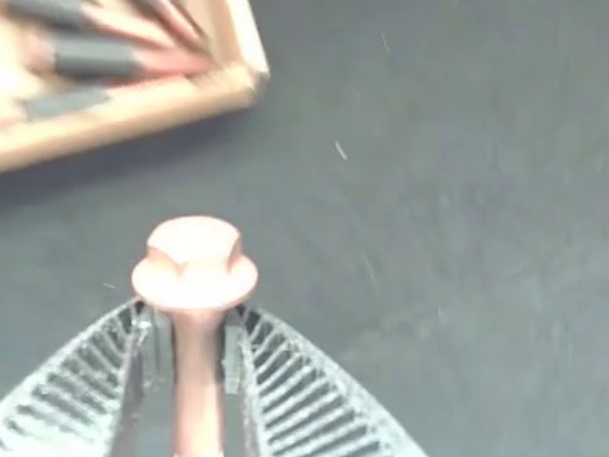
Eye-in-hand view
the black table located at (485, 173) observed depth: 27.9cm
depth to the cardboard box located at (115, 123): 22.9cm
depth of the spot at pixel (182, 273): 11.7cm
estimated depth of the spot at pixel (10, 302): 24.3cm
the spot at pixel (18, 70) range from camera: 24.7cm
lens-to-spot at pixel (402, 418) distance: 26.2cm
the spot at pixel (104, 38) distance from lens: 24.6cm
